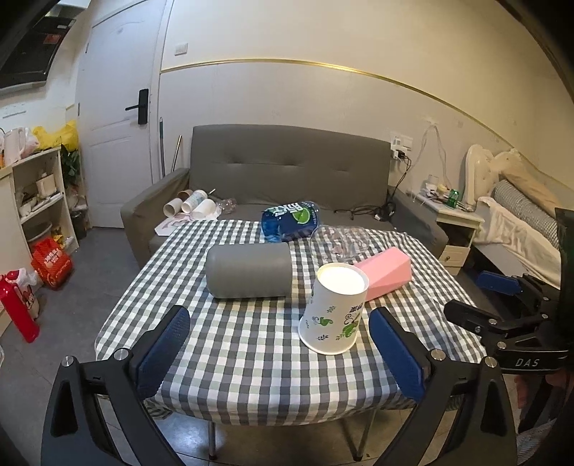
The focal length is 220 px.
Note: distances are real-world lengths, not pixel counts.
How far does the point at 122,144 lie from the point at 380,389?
1775 mm

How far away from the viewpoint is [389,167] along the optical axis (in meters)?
1.104

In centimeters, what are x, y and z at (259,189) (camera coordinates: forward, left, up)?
(116.0, 10.5, 30.2)

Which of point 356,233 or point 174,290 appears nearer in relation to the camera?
point 174,290

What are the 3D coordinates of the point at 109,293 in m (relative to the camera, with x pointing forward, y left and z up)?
(0.875, 0.873, -0.247)

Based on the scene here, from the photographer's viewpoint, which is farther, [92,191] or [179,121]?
[92,191]

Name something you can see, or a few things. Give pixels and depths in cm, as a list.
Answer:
- pink faceted box (386, 273): 26.8 cm
- grey-and-white checked tablecloth (251, 358): 20.2 cm
- blue labelled bottle (291, 220): 39.1 cm

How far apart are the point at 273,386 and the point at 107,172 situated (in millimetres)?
1812

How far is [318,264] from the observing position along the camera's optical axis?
364 millimetres

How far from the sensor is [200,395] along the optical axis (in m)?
0.157

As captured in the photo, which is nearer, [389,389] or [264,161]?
[389,389]

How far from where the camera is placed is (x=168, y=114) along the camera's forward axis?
3.519 feet

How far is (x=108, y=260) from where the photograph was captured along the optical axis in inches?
43.35

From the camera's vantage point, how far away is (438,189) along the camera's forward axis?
1157 millimetres

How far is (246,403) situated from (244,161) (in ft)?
3.746

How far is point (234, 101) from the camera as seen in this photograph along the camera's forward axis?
1055 mm

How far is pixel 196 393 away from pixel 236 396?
0.038 metres

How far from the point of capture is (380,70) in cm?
90.4
